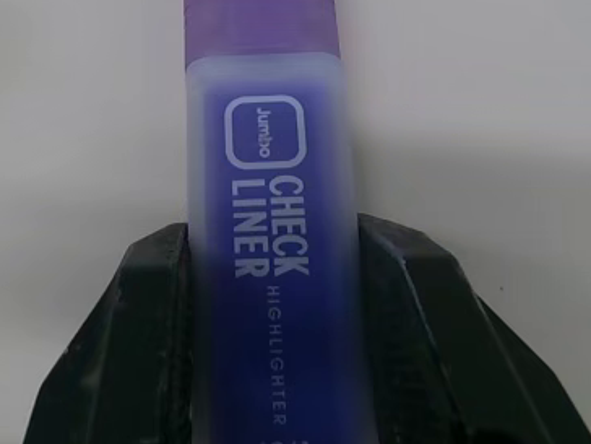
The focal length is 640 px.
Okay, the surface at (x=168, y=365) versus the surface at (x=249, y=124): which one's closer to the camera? The surface at (x=168, y=365)
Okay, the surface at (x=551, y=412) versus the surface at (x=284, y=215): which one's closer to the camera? The surface at (x=551, y=412)
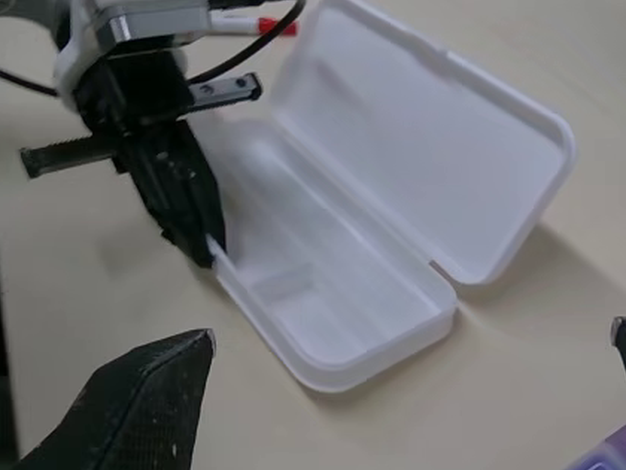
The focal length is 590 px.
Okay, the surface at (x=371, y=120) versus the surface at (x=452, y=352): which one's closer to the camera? The surface at (x=452, y=352)
